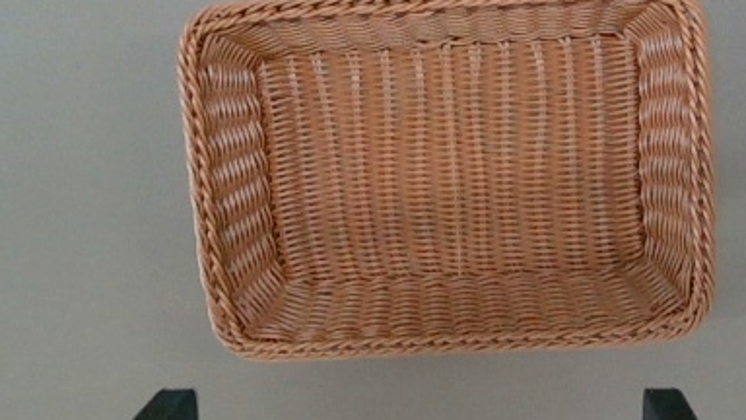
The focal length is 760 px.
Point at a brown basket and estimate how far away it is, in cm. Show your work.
Position in the image: (436, 170)
Edges: (192, 183), (710, 156)
Size in the image = √((710 − 192)² + (183 − 156)²) = 519 px
Physical size ≈ 34.0 cm
Distance from the camera = focal length × physical size ÷ size in the image = 760 × 34.0 ÷ 519 = 49.8 cm
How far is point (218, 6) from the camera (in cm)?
48.2
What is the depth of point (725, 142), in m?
0.550
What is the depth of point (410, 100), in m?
0.544
